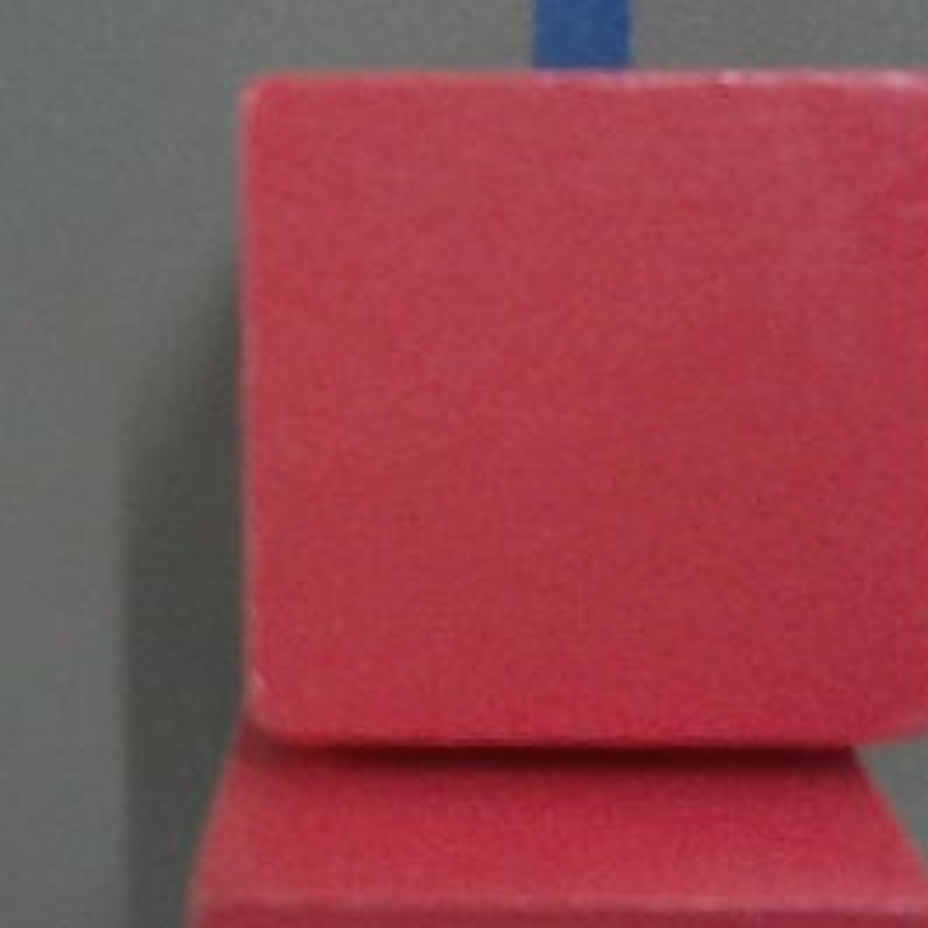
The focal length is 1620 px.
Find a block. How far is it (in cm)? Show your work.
Pixel: (597, 330)
Opposite edges: (593, 75), (593, 744)
Span in the image = 744 - 75 = 669 px
True span ≈ 5.0 cm
Distance from the camera = focal length * true span / span in the image = 1620 * 5.0 / 669 = 12.1 cm
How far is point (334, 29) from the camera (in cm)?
16.8
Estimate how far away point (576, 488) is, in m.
0.120
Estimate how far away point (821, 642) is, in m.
0.119
